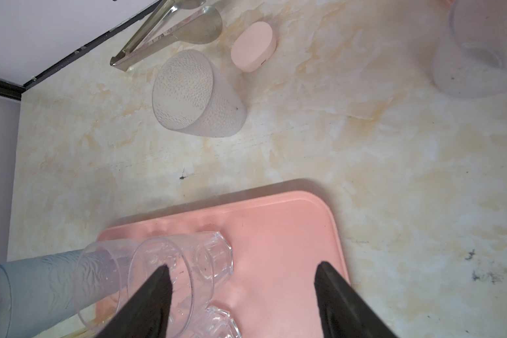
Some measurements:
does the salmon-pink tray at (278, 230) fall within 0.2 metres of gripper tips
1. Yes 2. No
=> 1
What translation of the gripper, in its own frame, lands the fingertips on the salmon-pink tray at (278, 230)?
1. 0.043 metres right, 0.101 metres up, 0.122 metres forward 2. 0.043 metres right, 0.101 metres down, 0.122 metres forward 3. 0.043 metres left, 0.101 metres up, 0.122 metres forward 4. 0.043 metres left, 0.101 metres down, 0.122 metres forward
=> 2
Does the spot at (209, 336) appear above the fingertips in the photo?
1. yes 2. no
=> 2
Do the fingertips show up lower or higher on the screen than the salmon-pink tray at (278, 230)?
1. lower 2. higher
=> 1
